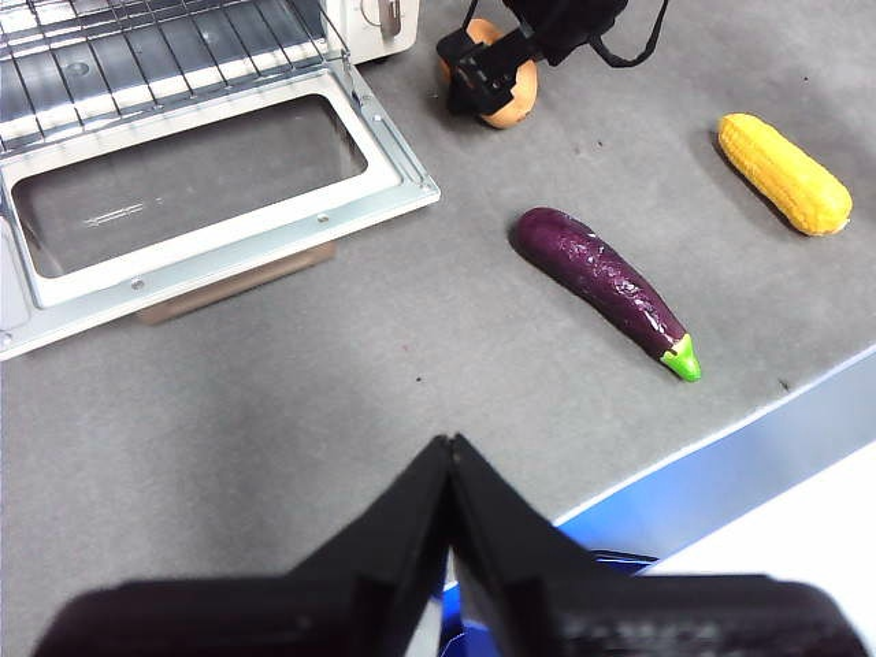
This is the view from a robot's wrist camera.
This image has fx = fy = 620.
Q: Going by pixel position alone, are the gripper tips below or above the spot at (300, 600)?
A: The gripper tips appear above the spot at (300, 600) in the frame.
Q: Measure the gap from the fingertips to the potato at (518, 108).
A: The fingertips are 17 inches from the potato at (518, 108).
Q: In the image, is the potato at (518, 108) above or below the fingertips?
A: The potato at (518, 108) appears above the fingertips in the image.
